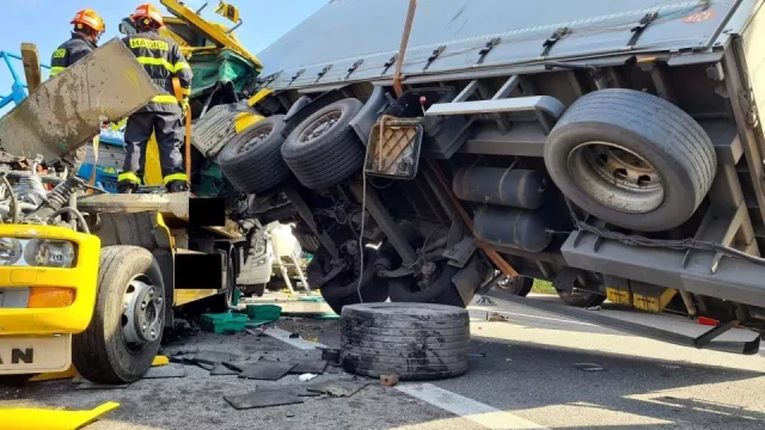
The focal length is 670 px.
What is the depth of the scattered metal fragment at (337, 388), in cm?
360.9
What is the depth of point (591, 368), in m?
4.75
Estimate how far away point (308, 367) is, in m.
4.18
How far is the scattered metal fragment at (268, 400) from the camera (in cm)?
334.8
